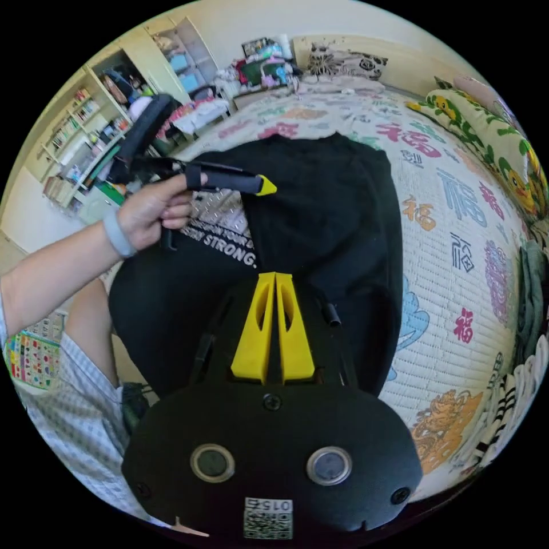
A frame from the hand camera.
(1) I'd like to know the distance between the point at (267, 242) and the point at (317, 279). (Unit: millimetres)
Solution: 82 millimetres.
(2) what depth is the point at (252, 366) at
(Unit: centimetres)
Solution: 6.1 centimetres.
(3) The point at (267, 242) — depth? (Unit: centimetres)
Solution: 21.1 centimetres.
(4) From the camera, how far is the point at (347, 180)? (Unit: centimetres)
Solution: 21.3 centimetres.
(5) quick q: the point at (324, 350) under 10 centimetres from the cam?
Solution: Yes.
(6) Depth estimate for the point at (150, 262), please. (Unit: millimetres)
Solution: 284 millimetres.
